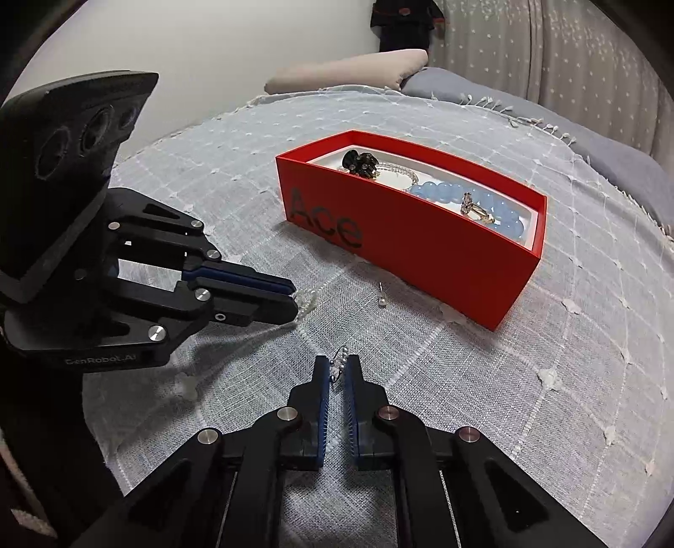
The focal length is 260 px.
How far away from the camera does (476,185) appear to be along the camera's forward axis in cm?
15.9

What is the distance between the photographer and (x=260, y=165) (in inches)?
11.68

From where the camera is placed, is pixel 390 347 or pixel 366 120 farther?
pixel 366 120

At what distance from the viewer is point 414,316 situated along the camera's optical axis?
14.2cm

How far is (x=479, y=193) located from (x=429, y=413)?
0.142 metres

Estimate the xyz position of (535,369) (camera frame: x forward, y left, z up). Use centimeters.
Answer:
(11.0, -11.0, -4.0)

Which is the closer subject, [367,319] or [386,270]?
[367,319]

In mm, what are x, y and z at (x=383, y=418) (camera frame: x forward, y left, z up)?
(75, -14, -38)

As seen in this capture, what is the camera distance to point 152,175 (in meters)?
0.369

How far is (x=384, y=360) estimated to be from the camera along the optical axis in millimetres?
126

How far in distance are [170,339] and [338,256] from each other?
0.122 metres

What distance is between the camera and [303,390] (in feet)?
0.310

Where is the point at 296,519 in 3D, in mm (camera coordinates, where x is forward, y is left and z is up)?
(77, 17, -92)

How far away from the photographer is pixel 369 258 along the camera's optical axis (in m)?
0.168

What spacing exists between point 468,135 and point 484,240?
0.420m

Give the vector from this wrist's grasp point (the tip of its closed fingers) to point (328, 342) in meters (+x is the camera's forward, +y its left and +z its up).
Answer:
(0.006, 0.006, 0.013)

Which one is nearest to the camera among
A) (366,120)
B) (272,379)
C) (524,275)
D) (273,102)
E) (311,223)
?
(524,275)

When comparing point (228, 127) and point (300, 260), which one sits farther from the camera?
point (228, 127)

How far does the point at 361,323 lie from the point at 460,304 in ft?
0.191

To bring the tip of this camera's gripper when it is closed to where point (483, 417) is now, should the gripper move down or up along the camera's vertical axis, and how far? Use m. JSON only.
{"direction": "down", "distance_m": 0.021}

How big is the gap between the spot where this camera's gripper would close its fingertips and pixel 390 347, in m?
0.028

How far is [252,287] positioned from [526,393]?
0.503 ft

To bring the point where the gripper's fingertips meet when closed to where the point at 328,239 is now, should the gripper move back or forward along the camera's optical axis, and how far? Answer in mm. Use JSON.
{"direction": "forward", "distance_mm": 56}

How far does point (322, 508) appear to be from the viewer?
81mm

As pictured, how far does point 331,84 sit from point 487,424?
1.022 meters

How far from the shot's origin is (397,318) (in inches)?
5.61

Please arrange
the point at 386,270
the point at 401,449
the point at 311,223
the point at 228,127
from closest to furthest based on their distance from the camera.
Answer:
the point at 401,449 < the point at 386,270 < the point at 311,223 < the point at 228,127
